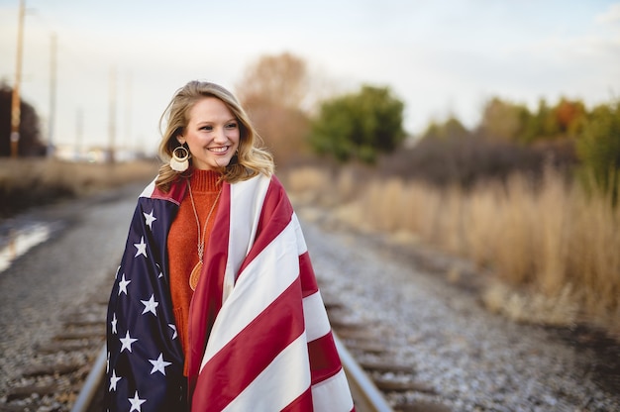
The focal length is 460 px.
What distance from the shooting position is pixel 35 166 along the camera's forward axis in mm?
17766

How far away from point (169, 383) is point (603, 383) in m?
3.79

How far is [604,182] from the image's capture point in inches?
253

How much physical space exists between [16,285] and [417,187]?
9557mm

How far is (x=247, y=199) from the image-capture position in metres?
1.87

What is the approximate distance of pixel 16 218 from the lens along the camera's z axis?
1302 centimetres

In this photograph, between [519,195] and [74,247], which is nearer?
[519,195]

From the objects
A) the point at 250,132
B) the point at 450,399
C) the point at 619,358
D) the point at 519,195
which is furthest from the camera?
the point at 519,195

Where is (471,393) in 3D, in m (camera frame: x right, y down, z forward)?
(1.29, 1.49, 3.67)

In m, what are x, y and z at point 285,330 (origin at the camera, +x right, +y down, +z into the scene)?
(-0.09, 0.47, 1.76)

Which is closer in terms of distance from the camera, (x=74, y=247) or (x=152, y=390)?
(x=152, y=390)

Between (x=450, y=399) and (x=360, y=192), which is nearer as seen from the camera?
(x=450, y=399)

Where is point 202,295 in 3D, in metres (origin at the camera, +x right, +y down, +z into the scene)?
(-0.41, 0.34, 1.76)

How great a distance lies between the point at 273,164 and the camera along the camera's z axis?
6.90 feet

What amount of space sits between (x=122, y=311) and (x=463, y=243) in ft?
28.7

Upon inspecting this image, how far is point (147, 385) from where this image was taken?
1770 millimetres

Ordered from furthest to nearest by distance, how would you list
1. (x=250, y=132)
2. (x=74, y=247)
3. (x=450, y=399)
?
1. (x=74, y=247)
2. (x=450, y=399)
3. (x=250, y=132)

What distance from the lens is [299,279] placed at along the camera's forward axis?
181 centimetres

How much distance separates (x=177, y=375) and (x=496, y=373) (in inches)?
128

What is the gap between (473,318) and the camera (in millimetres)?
5707

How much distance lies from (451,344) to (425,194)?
24.6 ft

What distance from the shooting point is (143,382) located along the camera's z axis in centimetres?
177

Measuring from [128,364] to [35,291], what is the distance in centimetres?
513
